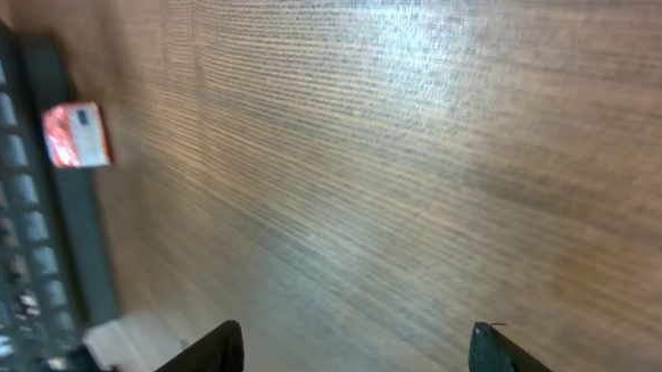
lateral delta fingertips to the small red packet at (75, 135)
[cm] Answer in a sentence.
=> Compared with the fingertips, the small red packet at (75, 135) sits off to the side by 23.1 centimeters to the left.
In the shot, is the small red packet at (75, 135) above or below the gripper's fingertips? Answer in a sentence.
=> In the shot, the small red packet at (75, 135) is above the gripper's fingertips.
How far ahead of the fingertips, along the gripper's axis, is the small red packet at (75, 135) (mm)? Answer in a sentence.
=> The forward distance from the fingertips along the gripper's pointing direction to the small red packet at (75, 135) is 221 millimeters.
